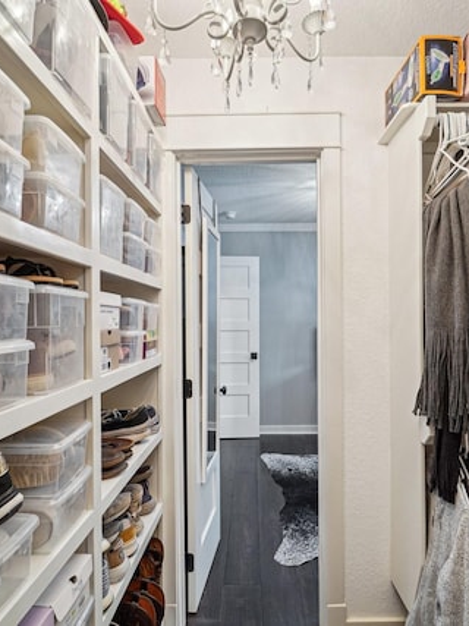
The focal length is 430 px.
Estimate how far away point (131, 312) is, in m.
1.494
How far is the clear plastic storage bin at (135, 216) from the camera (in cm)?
149.2
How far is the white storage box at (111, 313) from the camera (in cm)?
122.2
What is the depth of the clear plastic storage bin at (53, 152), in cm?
88.4
